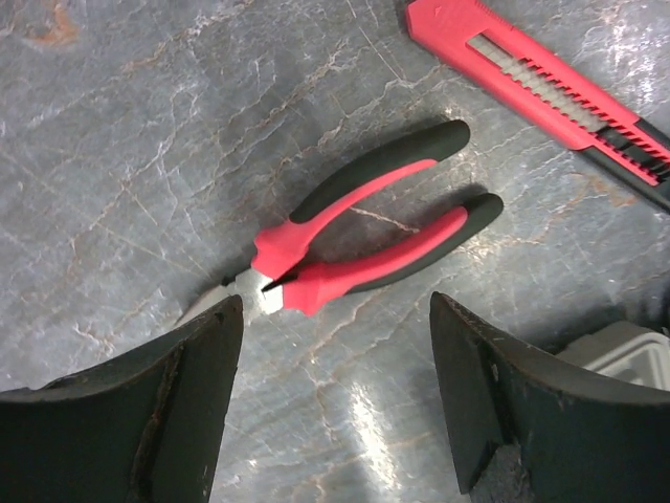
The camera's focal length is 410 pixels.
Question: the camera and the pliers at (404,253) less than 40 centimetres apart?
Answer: Yes.

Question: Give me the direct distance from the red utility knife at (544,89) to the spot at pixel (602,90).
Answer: 2.2 centimetres or so.

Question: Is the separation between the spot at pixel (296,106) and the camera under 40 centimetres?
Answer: Yes.

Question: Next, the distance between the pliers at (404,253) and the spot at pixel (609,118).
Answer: Roughly 10.0 centimetres.

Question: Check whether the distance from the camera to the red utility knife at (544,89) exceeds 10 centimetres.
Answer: Yes.

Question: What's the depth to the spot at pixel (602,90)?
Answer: 16.4 centimetres.

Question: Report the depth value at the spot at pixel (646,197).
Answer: 18.1 centimetres, roughly.

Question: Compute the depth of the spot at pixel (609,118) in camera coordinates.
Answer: Approximately 16.7 centimetres.

